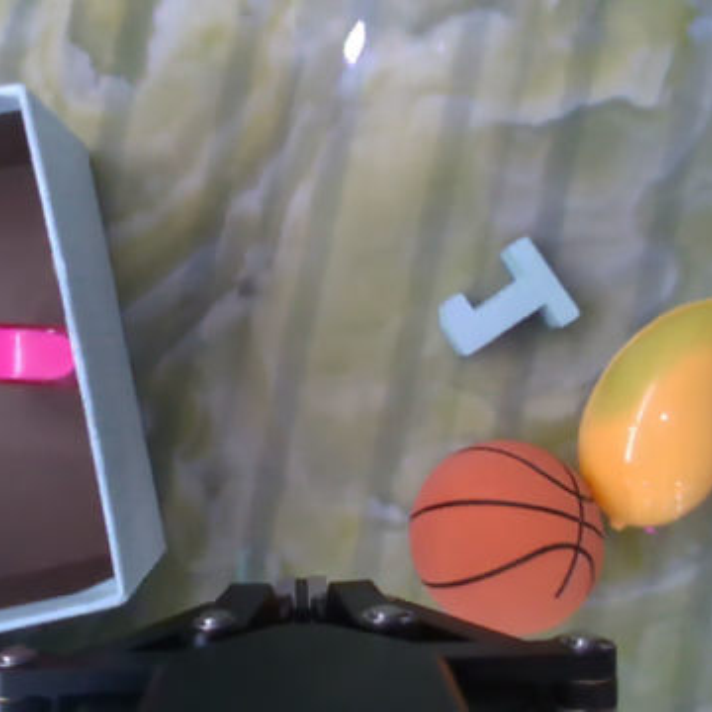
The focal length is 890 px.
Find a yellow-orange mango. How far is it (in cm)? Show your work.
Location: (655, 428)
Endpoints: (652, 524), (661, 317)
Size in the image = √((661 − 652)² + (524 − 317)²) = 207 px
Real size ≈ 6.8 cm
Depth = focal length × real size / size in the image = 890 × 6.8 / 207 = 29.2 cm
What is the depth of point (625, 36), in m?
0.32
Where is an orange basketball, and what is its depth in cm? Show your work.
Location: (505, 515)
Endpoints: (413, 506), (600, 564)
Size in the image = √((600 − 413)² + (564 − 506)²) = 196 px
Real size ≈ 5.8 cm
Depth = focal length × real size / size in the image = 890 × 5.8 / 196 = 26.3 cm
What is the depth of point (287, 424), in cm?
31.7
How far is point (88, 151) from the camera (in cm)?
31.5
